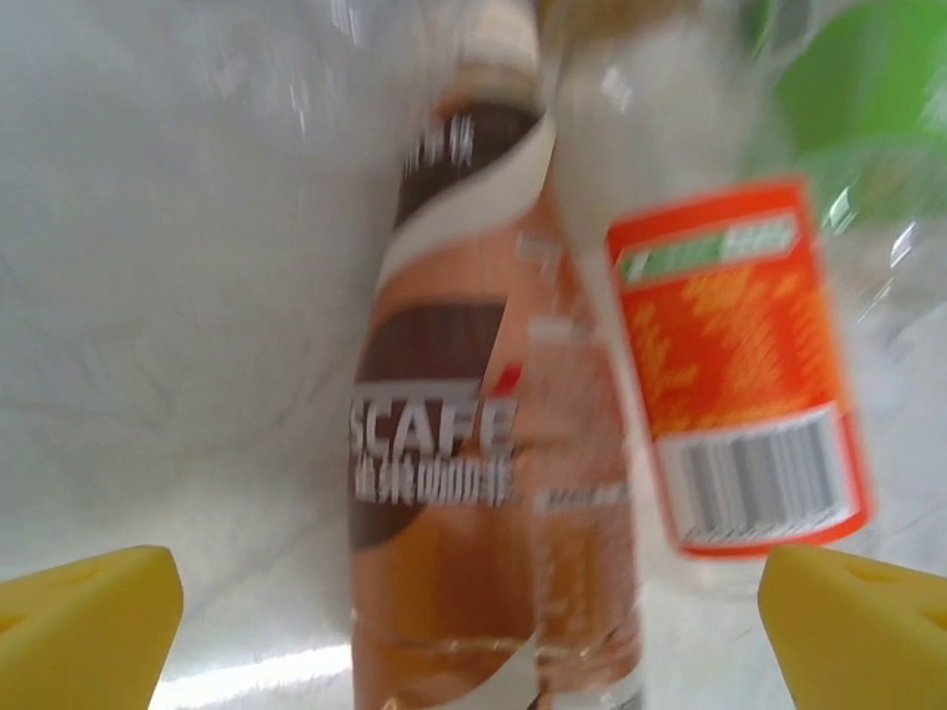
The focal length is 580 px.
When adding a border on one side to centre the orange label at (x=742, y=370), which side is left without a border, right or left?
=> Left
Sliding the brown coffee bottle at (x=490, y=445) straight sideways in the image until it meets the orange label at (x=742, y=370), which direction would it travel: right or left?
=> Right
